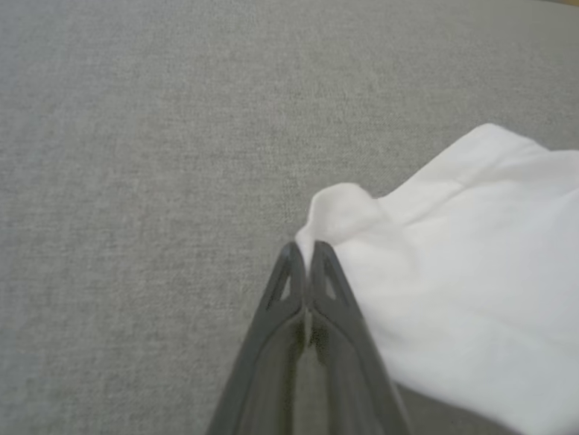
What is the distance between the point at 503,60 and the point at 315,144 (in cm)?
14.0

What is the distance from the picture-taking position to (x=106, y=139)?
14.2cm

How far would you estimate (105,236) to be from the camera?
4.69 inches

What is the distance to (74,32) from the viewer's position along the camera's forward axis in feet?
0.593

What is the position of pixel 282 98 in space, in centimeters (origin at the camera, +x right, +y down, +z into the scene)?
(-0.3, -5.3, 16.3)

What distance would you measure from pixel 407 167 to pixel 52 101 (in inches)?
5.81

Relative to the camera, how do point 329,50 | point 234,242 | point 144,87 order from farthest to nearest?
point 329,50, point 144,87, point 234,242

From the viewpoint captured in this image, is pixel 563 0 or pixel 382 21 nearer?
pixel 382 21

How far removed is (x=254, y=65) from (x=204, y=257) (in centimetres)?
10.4

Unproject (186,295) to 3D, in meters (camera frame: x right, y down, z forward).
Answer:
(-0.031, 0.024, 0.111)

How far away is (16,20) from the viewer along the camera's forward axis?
7.28 inches

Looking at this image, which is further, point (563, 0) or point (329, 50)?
point (563, 0)

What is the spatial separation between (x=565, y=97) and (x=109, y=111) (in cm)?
22.7

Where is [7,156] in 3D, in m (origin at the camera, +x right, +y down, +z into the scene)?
(-0.102, -0.022, 0.134)

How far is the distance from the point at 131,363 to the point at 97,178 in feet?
0.218

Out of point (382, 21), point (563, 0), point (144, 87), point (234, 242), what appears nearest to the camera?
point (234, 242)

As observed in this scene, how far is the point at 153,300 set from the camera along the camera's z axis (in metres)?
0.109

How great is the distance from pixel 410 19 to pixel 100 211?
0.211 metres

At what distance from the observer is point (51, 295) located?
0.108 m

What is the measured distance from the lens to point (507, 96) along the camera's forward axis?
182 millimetres

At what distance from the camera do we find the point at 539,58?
0.211 metres

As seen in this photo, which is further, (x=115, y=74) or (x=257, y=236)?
(x=115, y=74)

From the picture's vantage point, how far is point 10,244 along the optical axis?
0.115m
